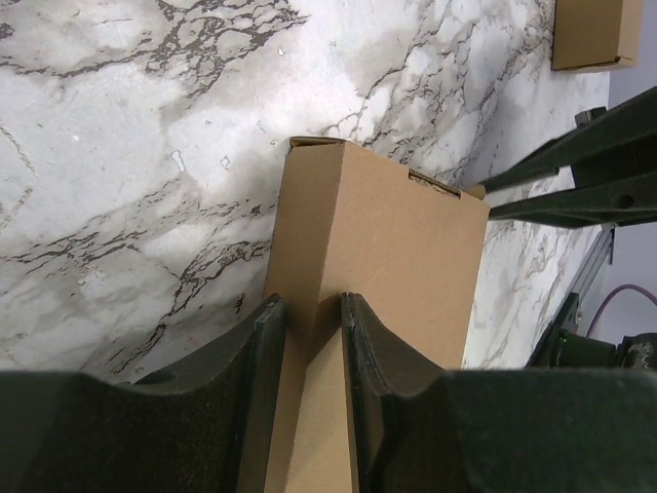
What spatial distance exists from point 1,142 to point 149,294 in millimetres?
55

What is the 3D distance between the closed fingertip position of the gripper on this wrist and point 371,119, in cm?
9.7

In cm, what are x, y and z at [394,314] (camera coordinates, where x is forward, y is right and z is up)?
(17.3, 2.7, -2.7)

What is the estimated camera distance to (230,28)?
134mm

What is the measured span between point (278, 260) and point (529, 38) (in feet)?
0.981

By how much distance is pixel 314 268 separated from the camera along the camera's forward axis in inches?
5.53

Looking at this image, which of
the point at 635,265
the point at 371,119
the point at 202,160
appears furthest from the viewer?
the point at 635,265

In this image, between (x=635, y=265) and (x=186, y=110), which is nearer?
(x=186, y=110)

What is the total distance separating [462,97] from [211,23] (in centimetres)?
17.8

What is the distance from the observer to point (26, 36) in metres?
0.097

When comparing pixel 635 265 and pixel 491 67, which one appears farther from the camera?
pixel 635 265

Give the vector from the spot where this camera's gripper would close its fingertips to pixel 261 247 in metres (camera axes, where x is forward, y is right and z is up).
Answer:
(0.008, -0.021, 0.020)

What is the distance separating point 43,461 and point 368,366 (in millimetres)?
59

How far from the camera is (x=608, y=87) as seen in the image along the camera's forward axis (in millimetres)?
543

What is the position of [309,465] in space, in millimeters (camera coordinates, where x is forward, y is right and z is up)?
(149, -8, -79)

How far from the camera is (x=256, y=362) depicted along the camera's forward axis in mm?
89

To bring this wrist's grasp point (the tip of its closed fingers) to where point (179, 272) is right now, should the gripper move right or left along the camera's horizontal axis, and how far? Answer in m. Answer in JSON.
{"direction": "left", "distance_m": 0.044}

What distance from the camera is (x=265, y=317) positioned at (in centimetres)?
11.4

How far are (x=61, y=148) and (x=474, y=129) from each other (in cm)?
24.6

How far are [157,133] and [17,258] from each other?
0.051 m

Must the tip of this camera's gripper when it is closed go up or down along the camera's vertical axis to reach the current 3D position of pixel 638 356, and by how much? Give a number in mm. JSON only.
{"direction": "down", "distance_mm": 98}

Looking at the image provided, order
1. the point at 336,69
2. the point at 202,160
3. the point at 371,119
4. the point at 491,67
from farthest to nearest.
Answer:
the point at 491,67 → the point at 371,119 → the point at 336,69 → the point at 202,160

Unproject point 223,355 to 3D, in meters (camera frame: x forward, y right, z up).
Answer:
(0.087, -0.024, -0.022)

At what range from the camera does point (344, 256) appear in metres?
0.145

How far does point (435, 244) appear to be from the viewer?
19.0cm

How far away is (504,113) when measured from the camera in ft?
1.005

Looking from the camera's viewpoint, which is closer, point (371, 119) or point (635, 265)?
point (371, 119)
